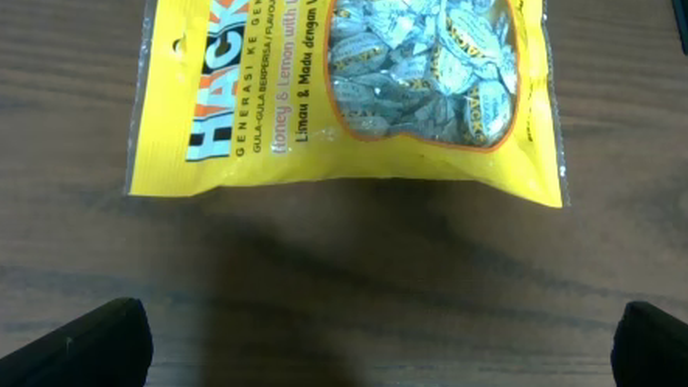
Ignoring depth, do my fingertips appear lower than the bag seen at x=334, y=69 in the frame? Yep
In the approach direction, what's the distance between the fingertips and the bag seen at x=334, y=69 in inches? 4
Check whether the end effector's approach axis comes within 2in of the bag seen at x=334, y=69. Yep
